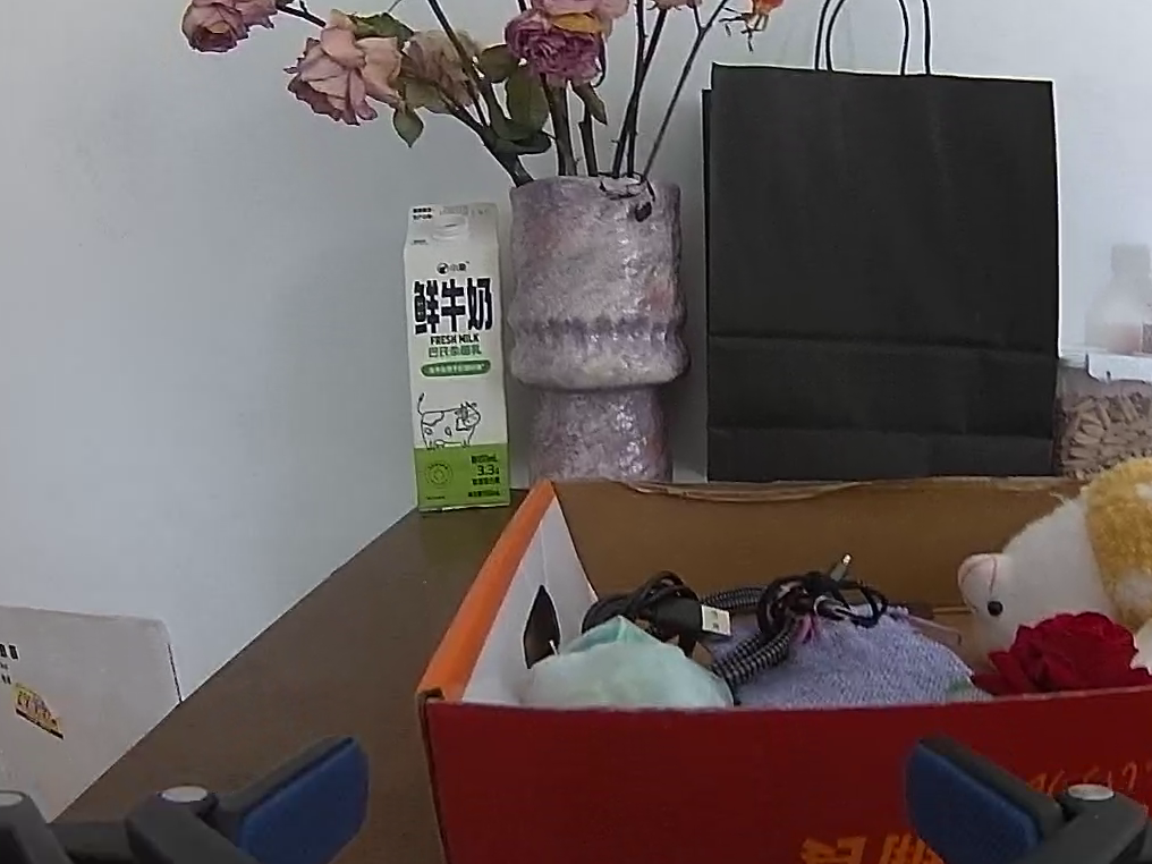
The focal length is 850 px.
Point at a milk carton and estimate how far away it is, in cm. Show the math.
Position in the image: (455, 360)
Endpoints: (409, 359), (504, 355)
Apparent size = sqrt((504 - 409)^2 + (359 - 355)^2) = 95 px
Physical size ≈ 7.2 cm
Distance from the camera = focal length * physical size / apparent size = 850 * 7.2 / 95 = 64.4 cm
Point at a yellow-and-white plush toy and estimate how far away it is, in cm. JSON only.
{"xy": [1133, 557], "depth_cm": 28.8}
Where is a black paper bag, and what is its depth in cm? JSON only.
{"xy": [881, 286], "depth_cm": 55.8}
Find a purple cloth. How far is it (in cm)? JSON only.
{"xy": [856, 667], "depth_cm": 28.2}
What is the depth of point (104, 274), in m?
0.708
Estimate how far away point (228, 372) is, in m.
0.727
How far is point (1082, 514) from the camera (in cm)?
30.7
